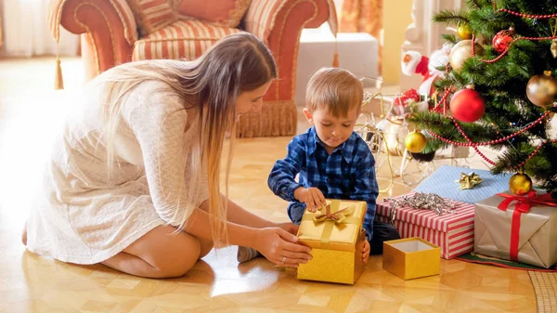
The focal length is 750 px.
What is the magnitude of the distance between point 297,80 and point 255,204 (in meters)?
1.85

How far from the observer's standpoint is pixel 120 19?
3.41 m

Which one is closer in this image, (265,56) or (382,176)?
(265,56)

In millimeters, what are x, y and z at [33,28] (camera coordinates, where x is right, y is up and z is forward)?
(-2023, 1060, 6180)

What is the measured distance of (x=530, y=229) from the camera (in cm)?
205

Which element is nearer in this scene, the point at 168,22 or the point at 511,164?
the point at 511,164

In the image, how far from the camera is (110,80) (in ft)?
6.33

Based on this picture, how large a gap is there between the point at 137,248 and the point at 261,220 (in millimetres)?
414

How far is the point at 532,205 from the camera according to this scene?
6.86 feet

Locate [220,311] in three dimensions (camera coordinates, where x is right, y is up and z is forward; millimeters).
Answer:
(-138, -369, 1780)

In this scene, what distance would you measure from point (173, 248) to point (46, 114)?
2515mm

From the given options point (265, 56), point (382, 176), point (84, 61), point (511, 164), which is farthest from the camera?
point (84, 61)

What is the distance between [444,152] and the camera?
3.29m

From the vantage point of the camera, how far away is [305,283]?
196 cm

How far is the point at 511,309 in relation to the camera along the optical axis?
71.2 inches

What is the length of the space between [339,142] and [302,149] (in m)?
0.13

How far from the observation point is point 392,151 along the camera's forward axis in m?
3.29

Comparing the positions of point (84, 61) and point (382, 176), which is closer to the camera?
point (382, 176)

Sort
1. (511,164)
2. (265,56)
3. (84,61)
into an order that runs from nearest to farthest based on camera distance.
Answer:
(265,56) < (511,164) < (84,61)

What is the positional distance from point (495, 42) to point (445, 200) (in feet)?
1.66

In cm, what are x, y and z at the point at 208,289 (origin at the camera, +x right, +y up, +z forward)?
(-18, -34, 191)

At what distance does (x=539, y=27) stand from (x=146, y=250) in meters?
1.23

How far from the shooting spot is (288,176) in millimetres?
2127
